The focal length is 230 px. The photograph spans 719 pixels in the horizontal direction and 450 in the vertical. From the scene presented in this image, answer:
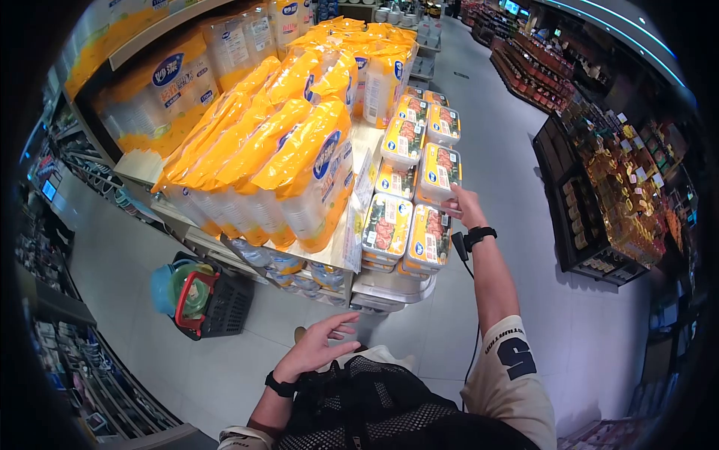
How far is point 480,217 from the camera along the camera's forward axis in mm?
470

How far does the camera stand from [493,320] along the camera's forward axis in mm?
332

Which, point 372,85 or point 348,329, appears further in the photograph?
point 372,85

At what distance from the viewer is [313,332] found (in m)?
0.351

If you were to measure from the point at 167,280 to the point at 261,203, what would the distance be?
28.77 inches

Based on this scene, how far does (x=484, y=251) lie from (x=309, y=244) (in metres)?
0.393

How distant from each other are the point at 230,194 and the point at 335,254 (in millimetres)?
283

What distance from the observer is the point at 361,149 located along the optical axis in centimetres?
71.9

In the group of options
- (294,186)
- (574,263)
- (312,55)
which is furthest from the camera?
(574,263)

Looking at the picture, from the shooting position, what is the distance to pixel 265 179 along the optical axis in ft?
1.088

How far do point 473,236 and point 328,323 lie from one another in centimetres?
34.8

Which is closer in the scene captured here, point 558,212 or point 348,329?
point 348,329

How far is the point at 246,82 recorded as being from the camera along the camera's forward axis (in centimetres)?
47.7

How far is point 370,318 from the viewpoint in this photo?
127.7 centimetres

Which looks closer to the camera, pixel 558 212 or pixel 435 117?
pixel 435 117

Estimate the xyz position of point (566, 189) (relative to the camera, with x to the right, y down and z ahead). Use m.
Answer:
(2.250, -0.388, 1.801)

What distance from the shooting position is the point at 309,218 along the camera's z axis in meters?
0.453

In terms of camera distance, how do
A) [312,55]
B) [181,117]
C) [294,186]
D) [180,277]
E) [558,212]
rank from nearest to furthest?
1. [294,186]
2. [181,117]
3. [312,55]
4. [180,277]
5. [558,212]

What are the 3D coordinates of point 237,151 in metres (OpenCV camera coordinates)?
(-0.236, -0.135, 0.366)

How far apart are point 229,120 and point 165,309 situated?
937mm

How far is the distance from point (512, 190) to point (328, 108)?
2205 millimetres

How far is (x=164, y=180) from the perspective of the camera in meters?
0.313

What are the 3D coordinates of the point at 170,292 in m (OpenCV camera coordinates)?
(-0.819, 0.288, 0.680)
